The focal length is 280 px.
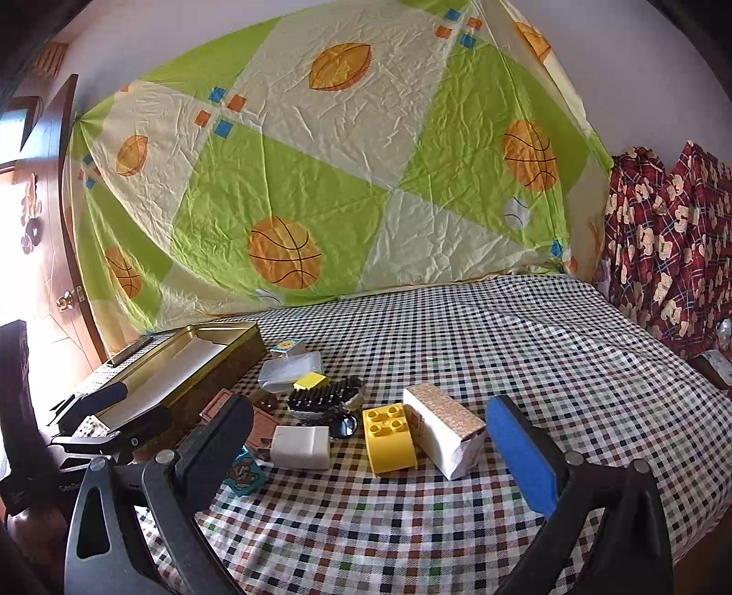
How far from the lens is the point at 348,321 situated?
0.498 m

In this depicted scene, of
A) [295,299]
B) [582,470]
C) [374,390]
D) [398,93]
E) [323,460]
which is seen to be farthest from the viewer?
[295,299]

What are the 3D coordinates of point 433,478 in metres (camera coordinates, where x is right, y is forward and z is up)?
(0.047, 0.177, -0.119)

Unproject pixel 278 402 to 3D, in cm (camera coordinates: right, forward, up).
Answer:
(-10.4, 30.0, -10.1)

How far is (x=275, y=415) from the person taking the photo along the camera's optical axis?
28.0cm

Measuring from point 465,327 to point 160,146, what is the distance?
2.520 feet

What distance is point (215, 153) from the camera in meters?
0.460

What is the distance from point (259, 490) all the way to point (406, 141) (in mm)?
569

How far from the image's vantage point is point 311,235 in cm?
53.0

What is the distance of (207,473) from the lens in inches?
2.65

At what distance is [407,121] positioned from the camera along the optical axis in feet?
1.453

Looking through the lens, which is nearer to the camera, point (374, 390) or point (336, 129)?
point (374, 390)

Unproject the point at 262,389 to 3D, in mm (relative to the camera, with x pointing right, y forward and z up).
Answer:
(-119, 292, -83)

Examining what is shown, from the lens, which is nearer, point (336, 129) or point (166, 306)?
point (336, 129)

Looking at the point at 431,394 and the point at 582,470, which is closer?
the point at 582,470

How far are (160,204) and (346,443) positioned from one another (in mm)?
661

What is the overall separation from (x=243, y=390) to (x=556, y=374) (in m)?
0.379

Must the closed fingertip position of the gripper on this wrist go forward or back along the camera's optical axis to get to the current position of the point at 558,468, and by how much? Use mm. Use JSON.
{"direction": "back", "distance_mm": 71}

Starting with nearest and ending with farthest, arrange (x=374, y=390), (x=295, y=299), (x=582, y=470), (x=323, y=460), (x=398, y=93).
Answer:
(x=582, y=470) < (x=323, y=460) < (x=374, y=390) < (x=398, y=93) < (x=295, y=299)

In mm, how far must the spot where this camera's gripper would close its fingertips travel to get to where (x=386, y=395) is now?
167

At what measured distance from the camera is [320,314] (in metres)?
0.546

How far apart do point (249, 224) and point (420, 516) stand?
1.855ft

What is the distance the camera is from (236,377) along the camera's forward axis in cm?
35.7

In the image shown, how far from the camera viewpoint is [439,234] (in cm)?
52.1

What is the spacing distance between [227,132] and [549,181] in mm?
686

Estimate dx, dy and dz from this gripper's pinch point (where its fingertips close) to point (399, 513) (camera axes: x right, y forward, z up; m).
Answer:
(0.019, 0.025, -0.097)

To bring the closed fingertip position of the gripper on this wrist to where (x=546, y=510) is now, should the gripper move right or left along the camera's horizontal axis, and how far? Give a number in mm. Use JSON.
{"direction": "right", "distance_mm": 49}
